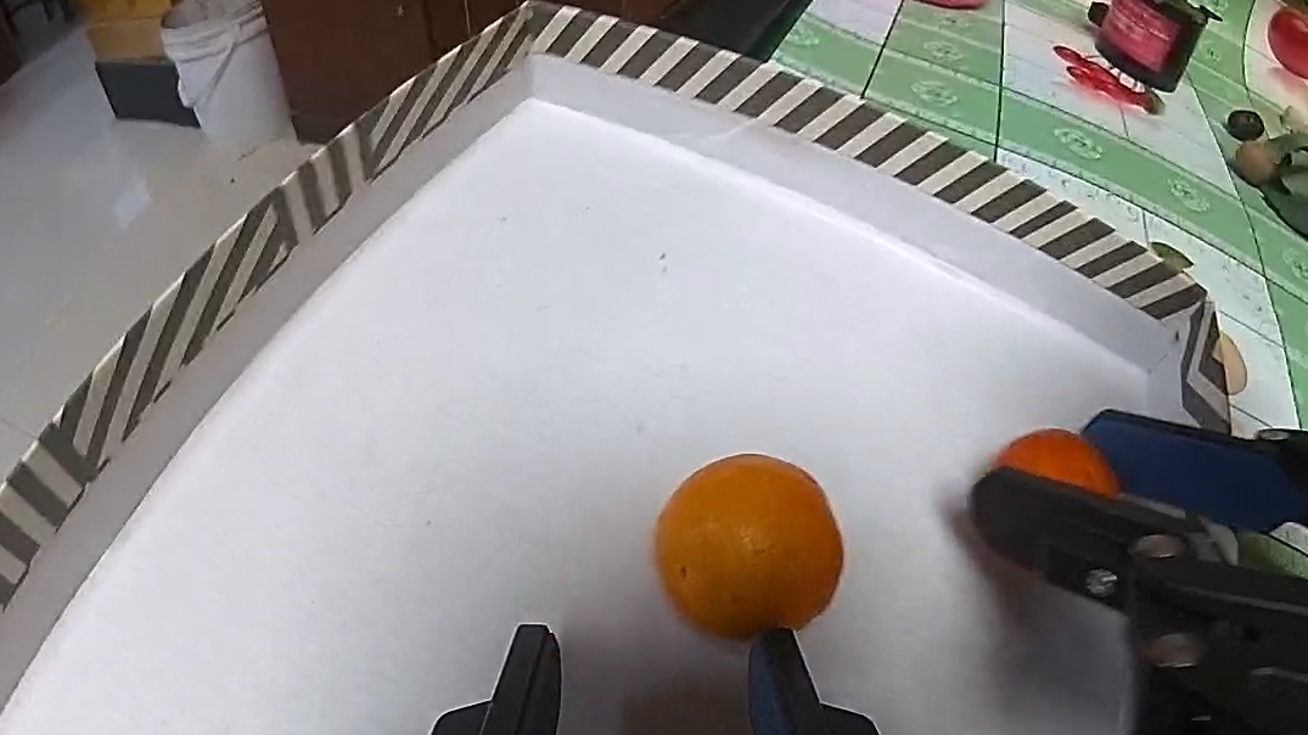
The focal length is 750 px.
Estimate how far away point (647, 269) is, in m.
0.19
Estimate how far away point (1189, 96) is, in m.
0.33
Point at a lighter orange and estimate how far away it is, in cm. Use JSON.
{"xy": [748, 544], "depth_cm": 12.4}
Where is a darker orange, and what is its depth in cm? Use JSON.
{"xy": [1059, 459], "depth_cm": 14.2}
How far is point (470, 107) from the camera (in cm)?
19.5
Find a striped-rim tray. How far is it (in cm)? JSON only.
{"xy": [89, 422], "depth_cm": 11.6}
